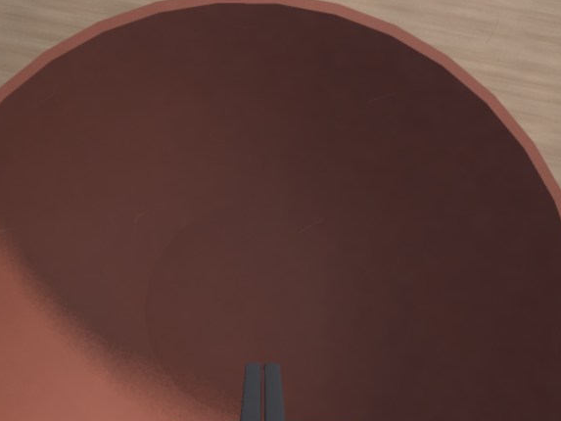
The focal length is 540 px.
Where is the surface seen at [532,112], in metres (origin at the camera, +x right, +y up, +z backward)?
(0.094, 0.037, -0.206)

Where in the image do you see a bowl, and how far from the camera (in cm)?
(261, 237), 19.8 cm

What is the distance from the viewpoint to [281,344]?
19.7 cm

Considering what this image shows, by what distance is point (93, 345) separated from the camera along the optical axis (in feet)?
0.62

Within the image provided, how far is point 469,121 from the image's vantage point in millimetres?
155

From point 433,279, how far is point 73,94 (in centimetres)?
12.9

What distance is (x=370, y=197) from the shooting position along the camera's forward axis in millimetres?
191

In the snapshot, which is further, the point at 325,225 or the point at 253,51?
the point at 325,225

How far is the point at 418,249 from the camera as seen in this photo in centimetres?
18.8

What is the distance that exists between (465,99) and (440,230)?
0.162 feet

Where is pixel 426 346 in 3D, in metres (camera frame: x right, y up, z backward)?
(0.050, -0.047, -0.188)

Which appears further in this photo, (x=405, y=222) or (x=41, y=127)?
(x=405, y=222)

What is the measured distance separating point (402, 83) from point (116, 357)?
134mm

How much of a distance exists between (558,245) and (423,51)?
0.06 metres

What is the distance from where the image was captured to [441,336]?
0.18m

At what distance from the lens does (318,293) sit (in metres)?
0.20

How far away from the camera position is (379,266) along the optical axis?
197mm

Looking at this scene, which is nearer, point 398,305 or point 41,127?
point 41,127
